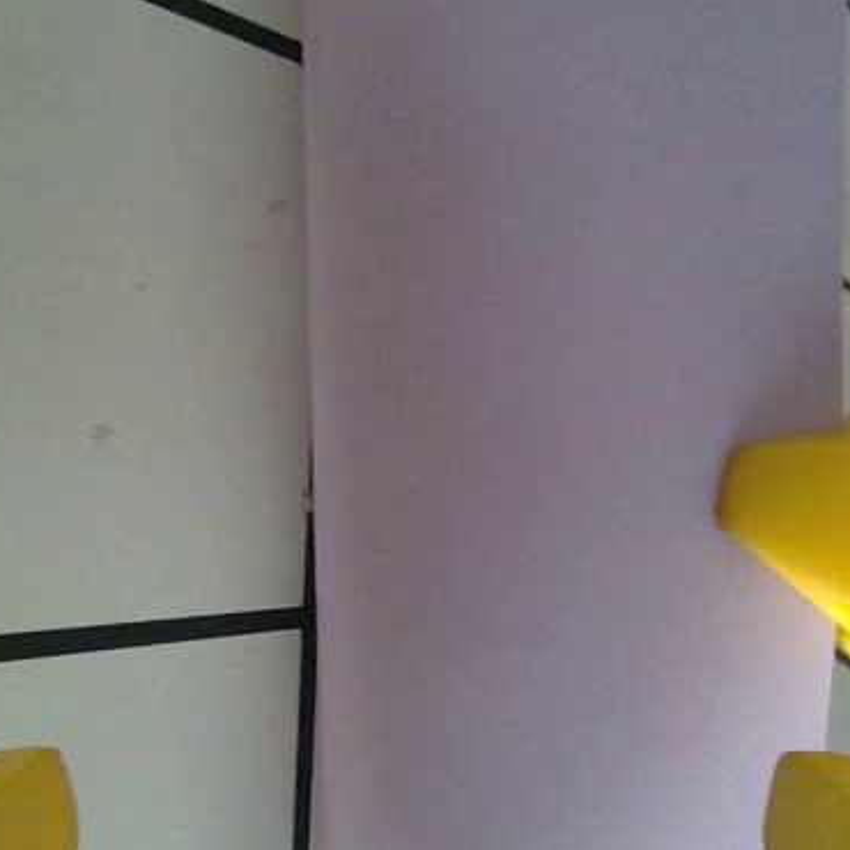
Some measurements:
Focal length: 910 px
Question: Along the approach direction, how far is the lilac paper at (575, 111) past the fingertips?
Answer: 85 mm

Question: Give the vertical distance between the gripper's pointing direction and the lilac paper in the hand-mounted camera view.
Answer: up 58 mm

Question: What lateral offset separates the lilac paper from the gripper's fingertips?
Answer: right 25 mm

